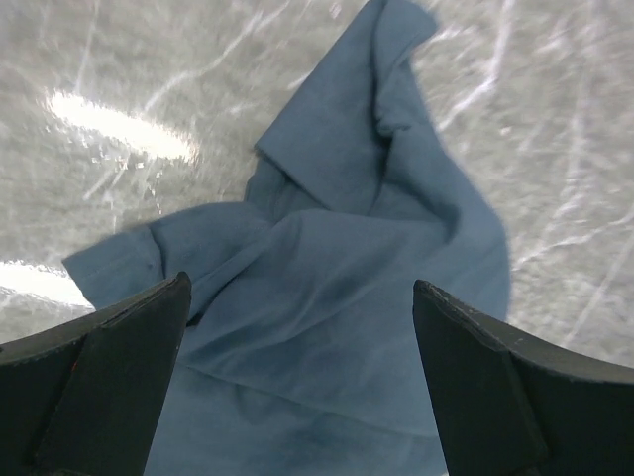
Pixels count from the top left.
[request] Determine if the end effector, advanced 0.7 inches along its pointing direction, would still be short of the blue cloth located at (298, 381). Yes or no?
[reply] no
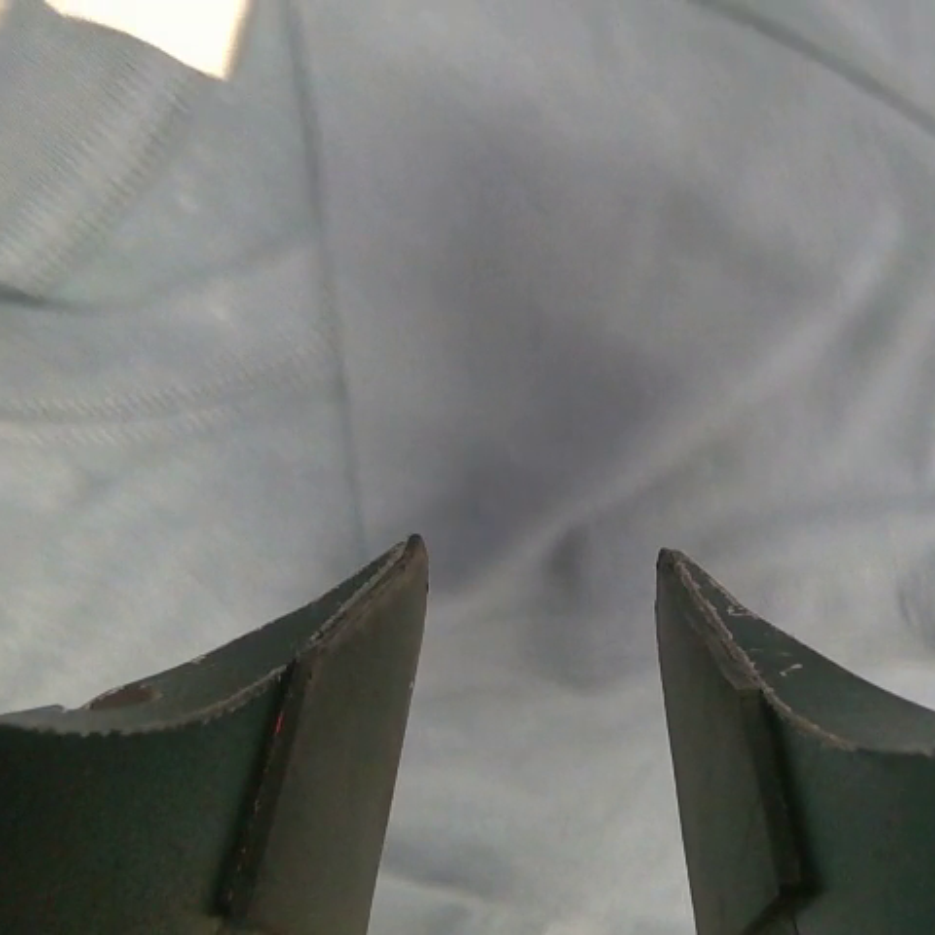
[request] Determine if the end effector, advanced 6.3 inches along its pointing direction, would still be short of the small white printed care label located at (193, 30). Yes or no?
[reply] no
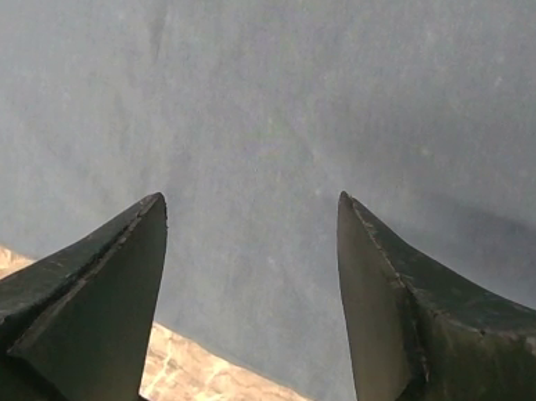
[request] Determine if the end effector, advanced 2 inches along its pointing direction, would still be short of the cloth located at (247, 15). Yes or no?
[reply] yes
